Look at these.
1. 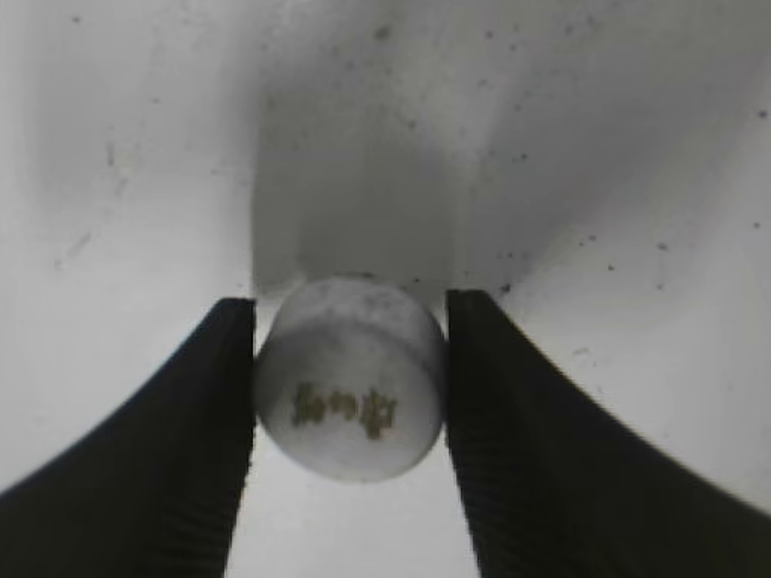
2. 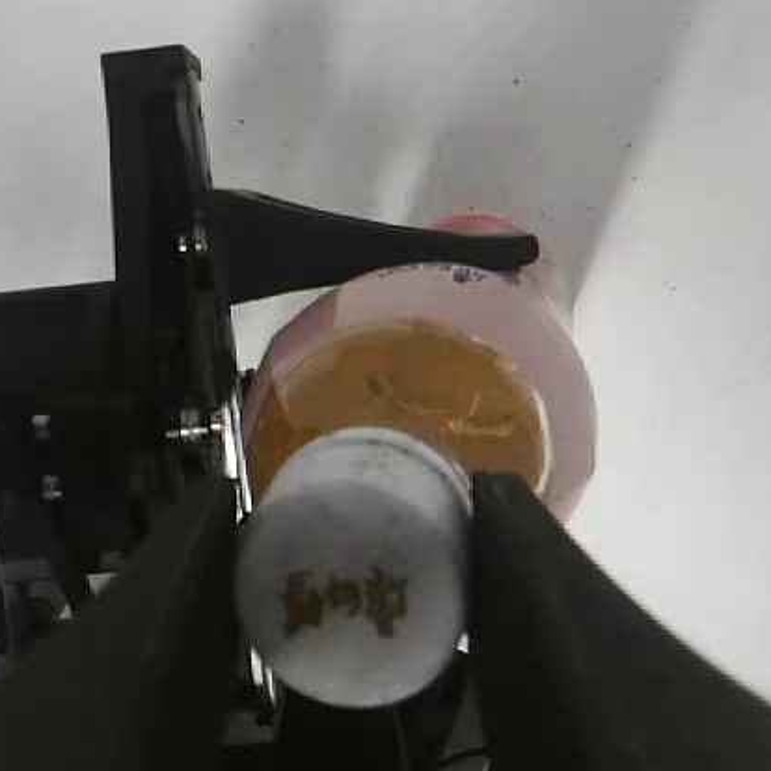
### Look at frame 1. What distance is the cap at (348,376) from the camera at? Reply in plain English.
The camera sees the cap at (348,376) at a depth of 104 millimeters.

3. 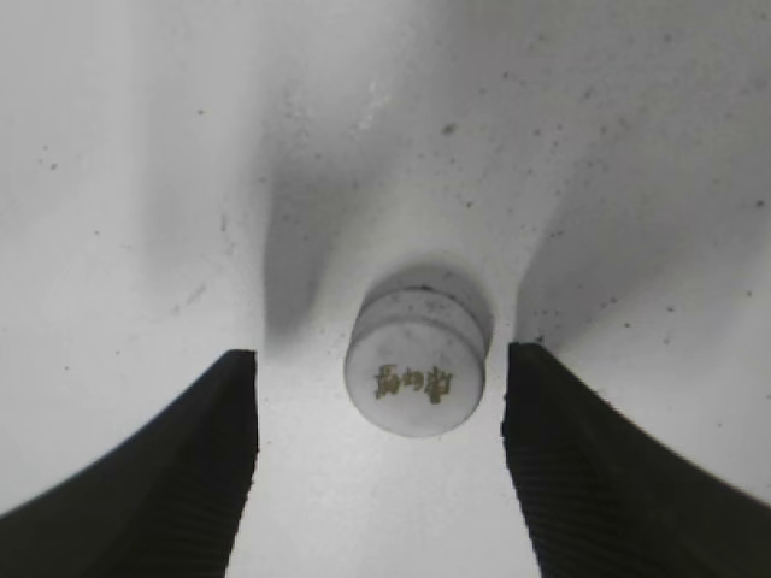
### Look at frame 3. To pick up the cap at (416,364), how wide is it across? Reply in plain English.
To grasp the cap at (416,364), the gripper must open about 27 millimeters.

